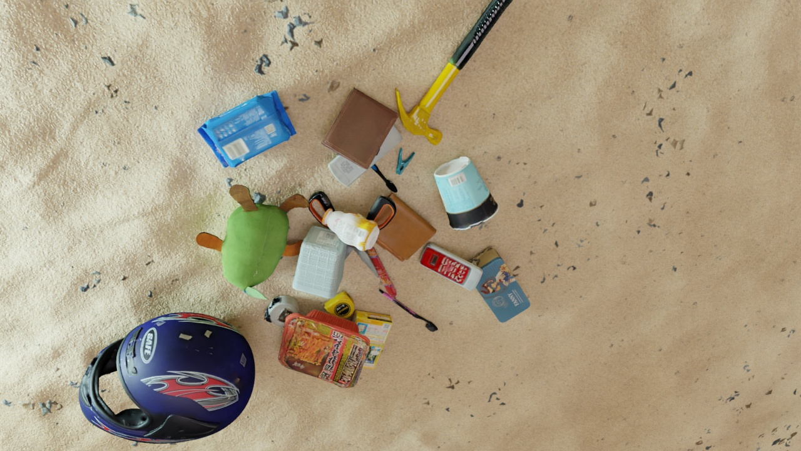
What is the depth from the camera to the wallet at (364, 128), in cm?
106.5
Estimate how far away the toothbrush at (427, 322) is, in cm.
131.8
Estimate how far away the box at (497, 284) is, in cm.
130.4
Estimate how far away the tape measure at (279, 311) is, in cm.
124.2
